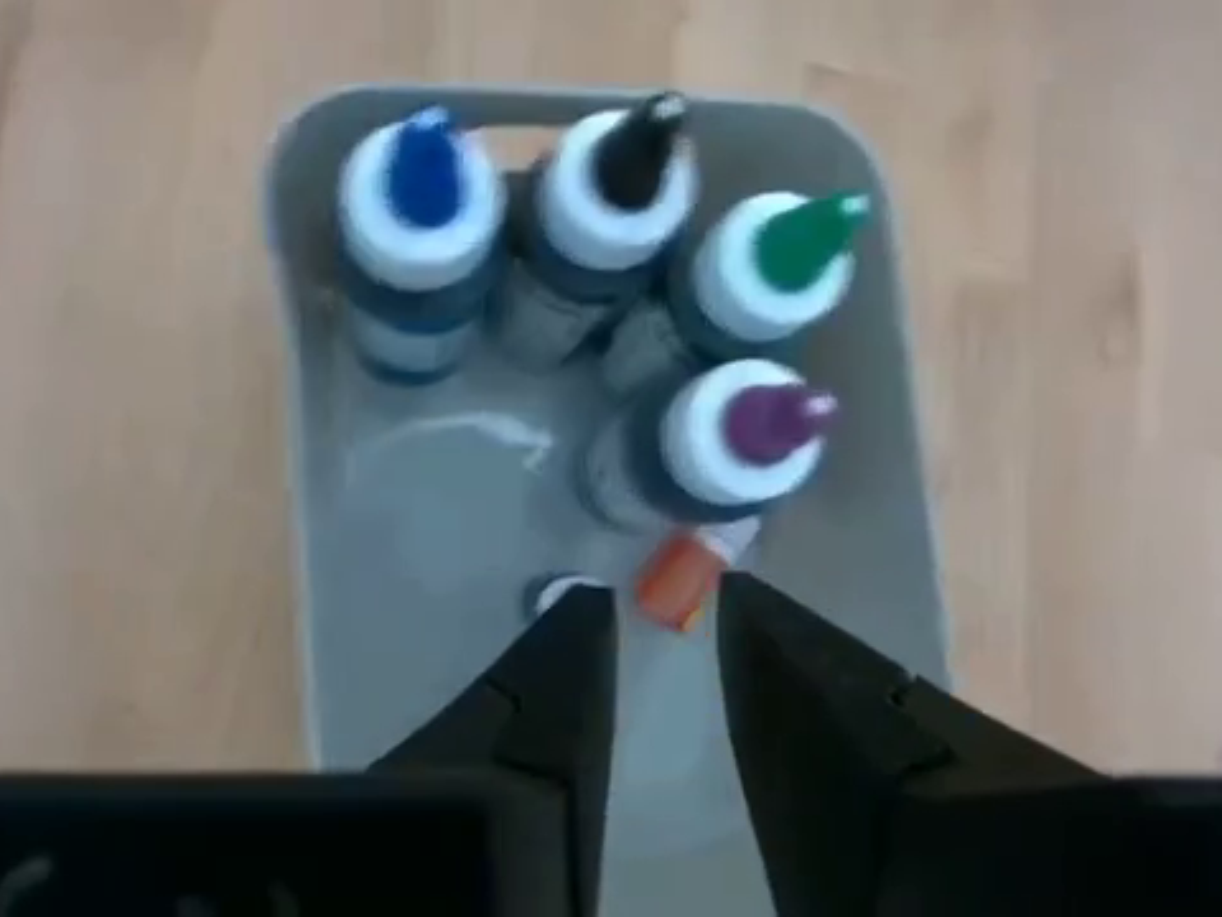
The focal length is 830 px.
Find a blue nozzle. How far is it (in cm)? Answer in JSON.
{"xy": [426, 177], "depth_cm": 14.2}
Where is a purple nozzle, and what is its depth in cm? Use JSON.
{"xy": [777, 416], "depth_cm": 14.8}
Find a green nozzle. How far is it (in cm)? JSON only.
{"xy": [805, 233], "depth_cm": 14.8}
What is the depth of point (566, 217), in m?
0.15
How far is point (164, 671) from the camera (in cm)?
21.8
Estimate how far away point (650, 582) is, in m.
0.24
